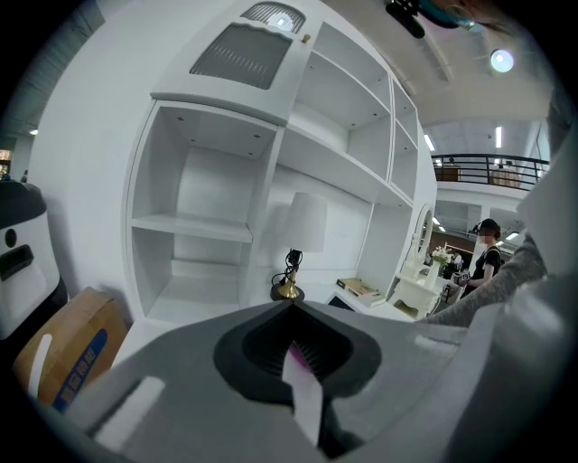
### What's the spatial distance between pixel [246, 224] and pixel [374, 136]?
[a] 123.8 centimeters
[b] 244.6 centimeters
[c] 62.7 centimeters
[c] 62.7 centimeters

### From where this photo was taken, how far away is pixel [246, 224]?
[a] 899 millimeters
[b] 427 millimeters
[b] 427 millimeters

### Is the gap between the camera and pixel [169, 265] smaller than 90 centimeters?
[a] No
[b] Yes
[b] Yes

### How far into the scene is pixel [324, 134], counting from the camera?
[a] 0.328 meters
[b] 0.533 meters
[b] 0.533 meters

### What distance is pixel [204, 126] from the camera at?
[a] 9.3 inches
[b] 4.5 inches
[a] 9.3 inches

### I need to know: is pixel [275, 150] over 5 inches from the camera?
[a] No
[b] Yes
[b] Yes

